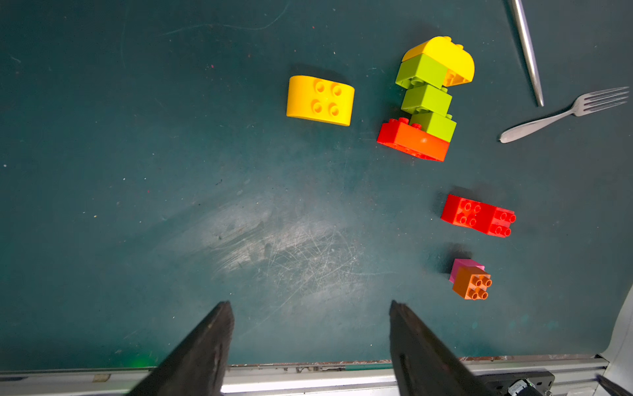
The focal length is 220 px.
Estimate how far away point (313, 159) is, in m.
0.23
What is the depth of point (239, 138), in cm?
20.2
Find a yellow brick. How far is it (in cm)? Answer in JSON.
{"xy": [319, 99], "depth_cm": 19.5}
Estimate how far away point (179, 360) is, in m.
0.07
